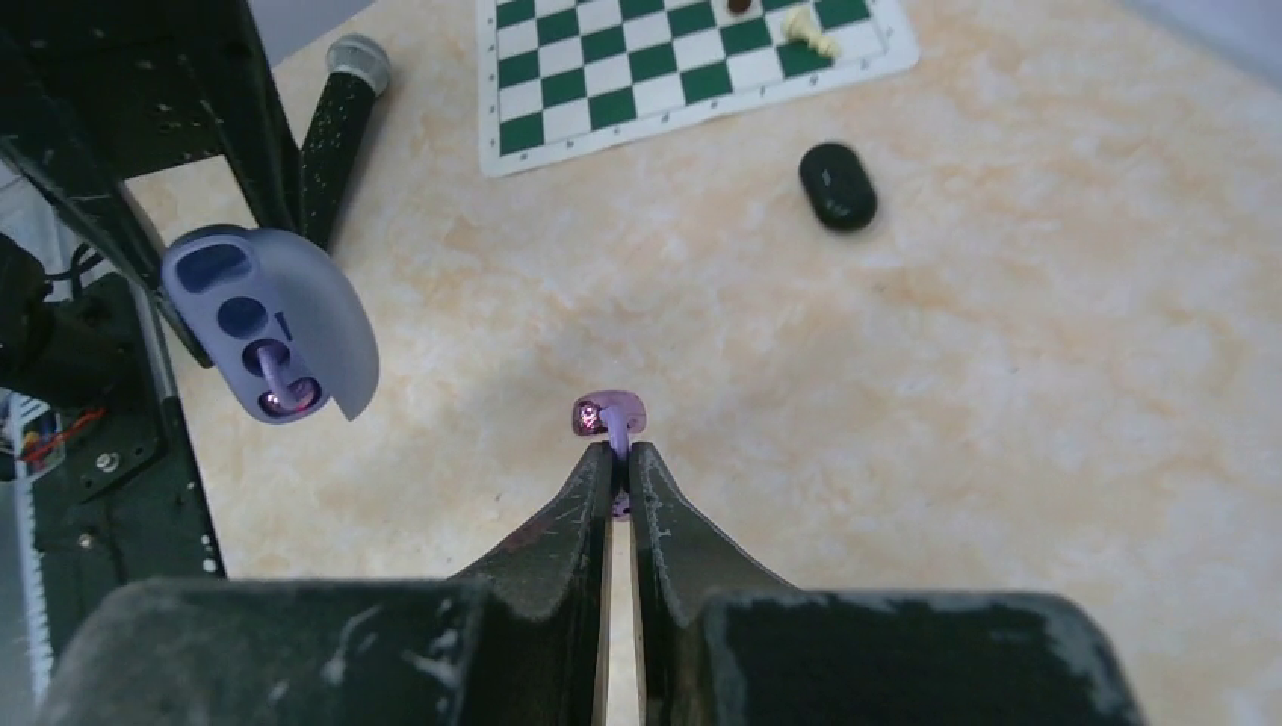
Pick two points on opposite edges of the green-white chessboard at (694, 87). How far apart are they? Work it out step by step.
Actual span: about 28.6 cm
Endpoints: (479, 87), (832, 87)
Span in pixels = 832 - 479 = 353 px
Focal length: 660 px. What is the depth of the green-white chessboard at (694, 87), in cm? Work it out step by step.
Distance from the camera = focal length * actual span / span in pixels = 660 * 28.6 / 353 = 53.5 cm
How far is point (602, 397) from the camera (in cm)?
16.5
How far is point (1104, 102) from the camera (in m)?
0.413
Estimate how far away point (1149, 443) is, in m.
0.327
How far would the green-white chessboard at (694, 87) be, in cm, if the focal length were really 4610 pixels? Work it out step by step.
Distance from the camera = focal length * actual span / span in pixels = 4610 * 28.6 / 353 = 373.5 cm
